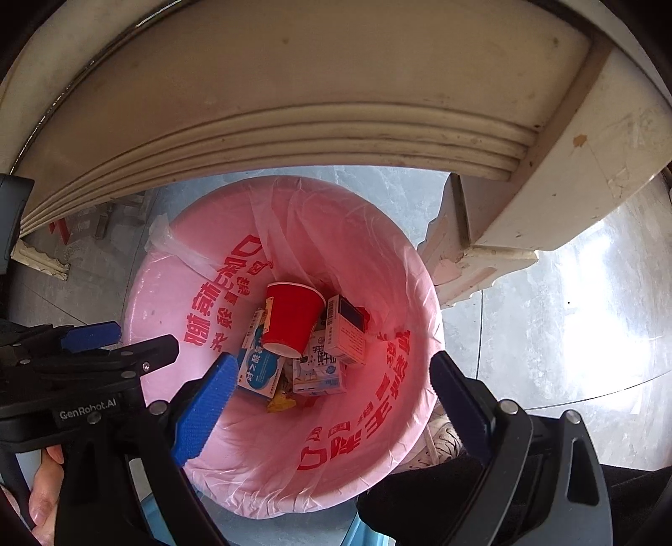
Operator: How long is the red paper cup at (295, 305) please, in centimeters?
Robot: ~9.6 centimeters
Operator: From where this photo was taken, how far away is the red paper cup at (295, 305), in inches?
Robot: ~12.9 inches
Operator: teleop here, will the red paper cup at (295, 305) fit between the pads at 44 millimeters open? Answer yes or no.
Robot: no
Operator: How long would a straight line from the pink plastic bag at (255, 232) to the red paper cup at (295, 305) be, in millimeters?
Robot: ~120 millimeters
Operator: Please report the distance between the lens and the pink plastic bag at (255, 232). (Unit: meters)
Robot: ~0.242 meters
